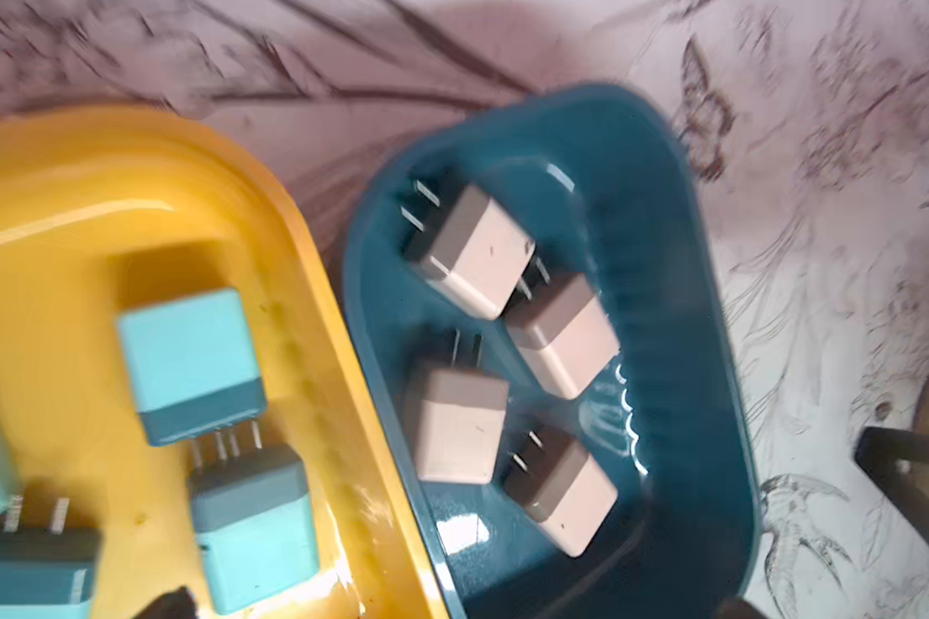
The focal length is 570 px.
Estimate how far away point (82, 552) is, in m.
0.190
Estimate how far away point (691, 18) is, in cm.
32.5
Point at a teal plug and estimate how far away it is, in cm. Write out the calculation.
Pixel: (189, 342)
Edge pixels: (177, 300), (207, 431)
Span in pixels = √((207 − 177)² + (431 − 300)²) = 134 px
True span ≈ 4.3 cm
Distance = focal length × true span / span in pixels = 570 × 4.3 / 134 = 18.3 cm
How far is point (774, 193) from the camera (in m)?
0.370
